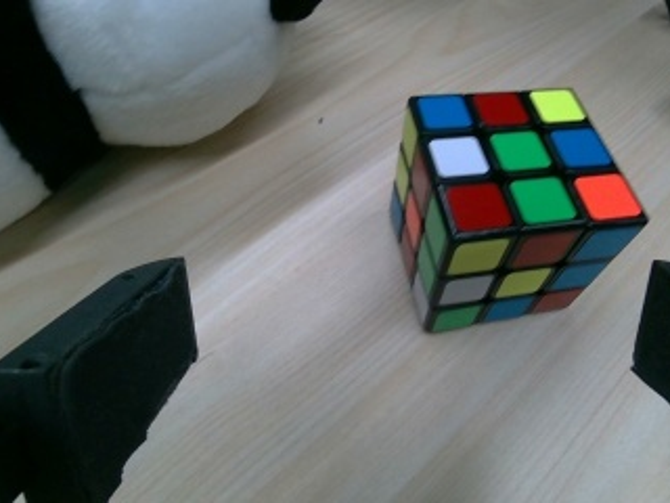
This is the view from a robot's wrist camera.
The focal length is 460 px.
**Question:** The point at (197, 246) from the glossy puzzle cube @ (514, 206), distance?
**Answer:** ~12.1cm

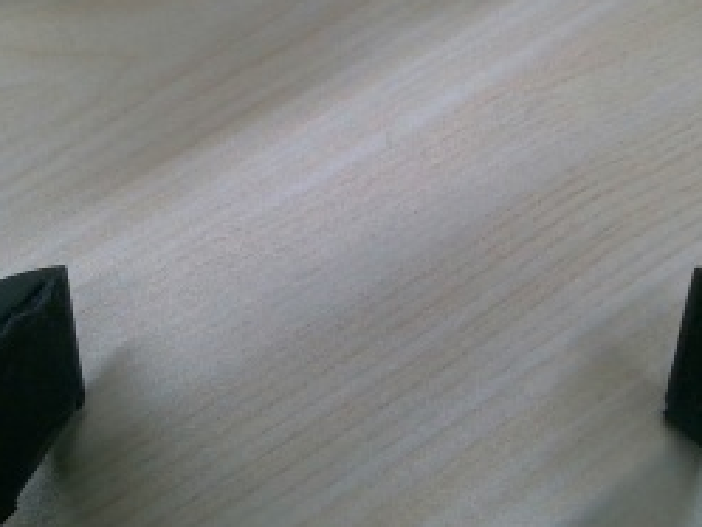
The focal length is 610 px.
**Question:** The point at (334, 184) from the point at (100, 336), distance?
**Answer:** ~4.9cm

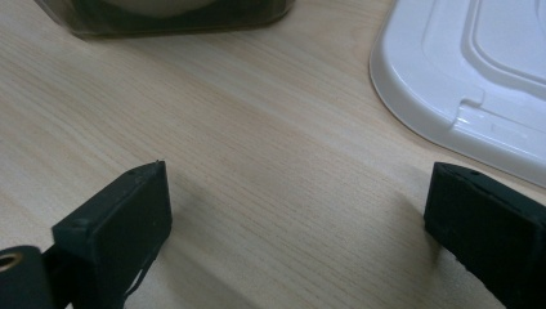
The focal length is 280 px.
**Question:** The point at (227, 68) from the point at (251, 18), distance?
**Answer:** ~3.0cm

